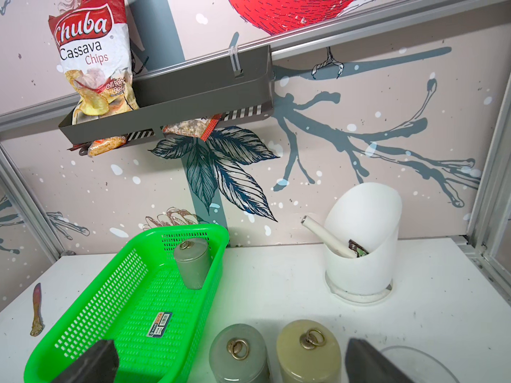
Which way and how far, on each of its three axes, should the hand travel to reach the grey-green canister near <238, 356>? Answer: 1.1 cm right, then 20.5 cm down, then 13.9 cm forward
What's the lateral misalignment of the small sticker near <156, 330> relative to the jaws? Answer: 14.7 cm left
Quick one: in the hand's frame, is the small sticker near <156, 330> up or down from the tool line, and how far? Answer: 32.5 cm down
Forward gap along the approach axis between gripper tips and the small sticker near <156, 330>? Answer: About 27.4 cm
